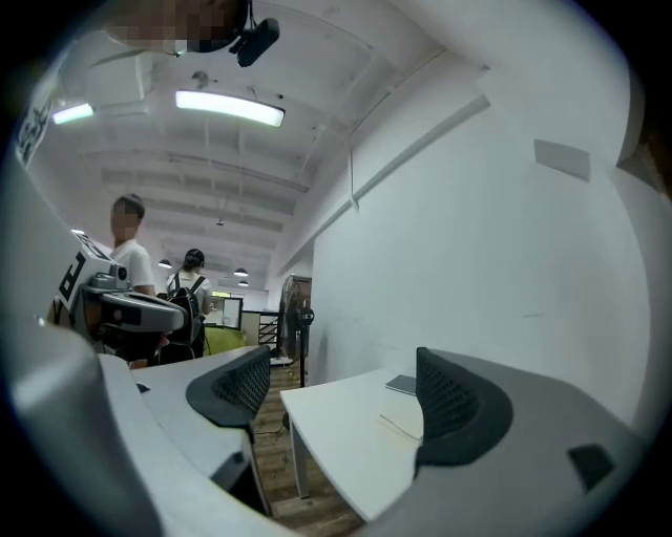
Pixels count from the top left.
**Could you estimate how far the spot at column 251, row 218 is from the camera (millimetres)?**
4126

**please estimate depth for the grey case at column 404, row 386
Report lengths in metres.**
0.60

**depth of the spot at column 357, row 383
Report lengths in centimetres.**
68

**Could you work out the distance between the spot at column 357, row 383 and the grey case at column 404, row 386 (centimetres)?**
22

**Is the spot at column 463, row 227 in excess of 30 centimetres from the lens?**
Yes.

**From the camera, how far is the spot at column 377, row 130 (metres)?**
1.27

